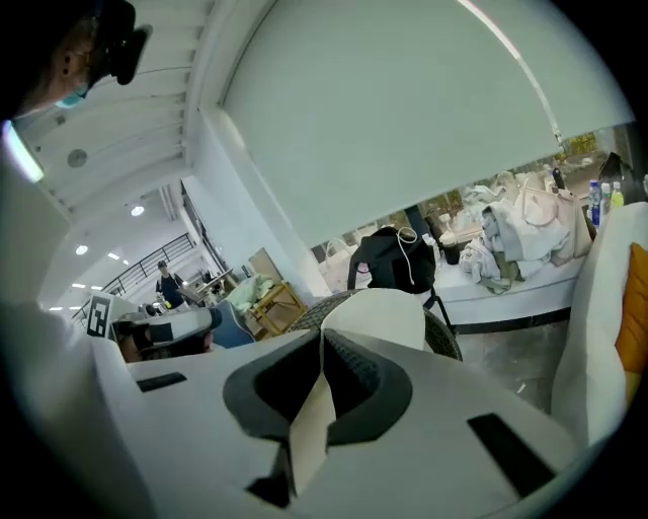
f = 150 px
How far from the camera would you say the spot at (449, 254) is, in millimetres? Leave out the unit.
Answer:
665
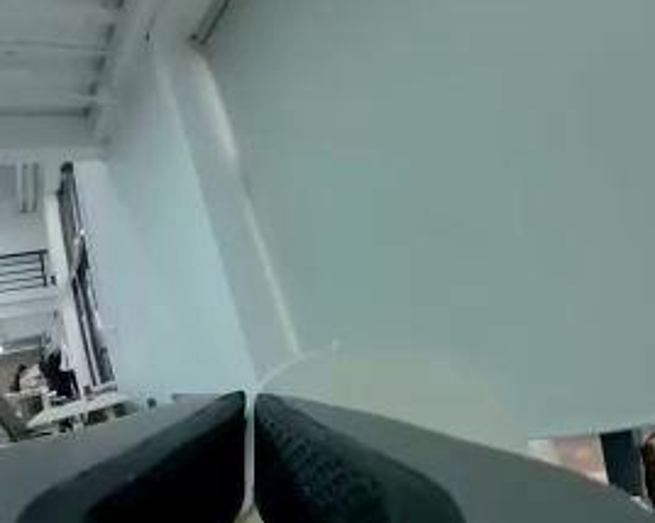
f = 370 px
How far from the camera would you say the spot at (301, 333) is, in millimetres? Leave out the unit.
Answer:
1337
